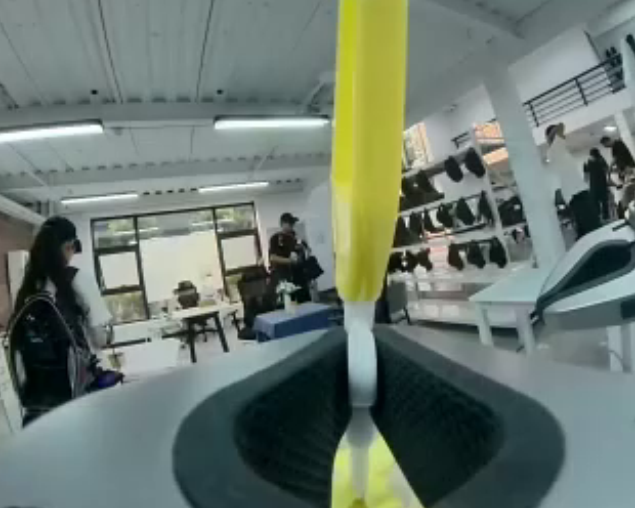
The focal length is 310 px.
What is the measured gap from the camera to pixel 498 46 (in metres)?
2.34

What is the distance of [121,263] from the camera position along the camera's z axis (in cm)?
542.3

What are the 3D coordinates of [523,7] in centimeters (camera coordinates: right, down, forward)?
(184.0, -212.1, 181.3)

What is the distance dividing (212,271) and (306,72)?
13.983 feet

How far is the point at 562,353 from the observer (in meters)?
2.04

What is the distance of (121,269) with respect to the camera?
17.851 feet

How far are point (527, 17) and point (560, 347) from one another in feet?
9.91

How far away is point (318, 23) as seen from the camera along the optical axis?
1.93 metres

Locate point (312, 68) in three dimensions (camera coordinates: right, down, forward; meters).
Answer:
(-0.077, -1.738, 2.571)

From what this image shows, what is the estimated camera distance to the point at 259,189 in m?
5.45

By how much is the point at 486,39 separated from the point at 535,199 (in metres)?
1.70

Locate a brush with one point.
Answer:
[371,136]

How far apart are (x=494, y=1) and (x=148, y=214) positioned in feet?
20.00

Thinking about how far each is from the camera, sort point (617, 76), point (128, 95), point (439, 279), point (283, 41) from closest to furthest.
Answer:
point (283, 41), point (128, 95), point (439, 279), point (617, 76)

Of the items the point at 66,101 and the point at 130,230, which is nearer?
the point at 66,101

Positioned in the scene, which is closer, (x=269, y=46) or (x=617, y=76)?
(x=269, y=46)

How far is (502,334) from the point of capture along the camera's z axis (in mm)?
2739

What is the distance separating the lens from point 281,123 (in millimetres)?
2877
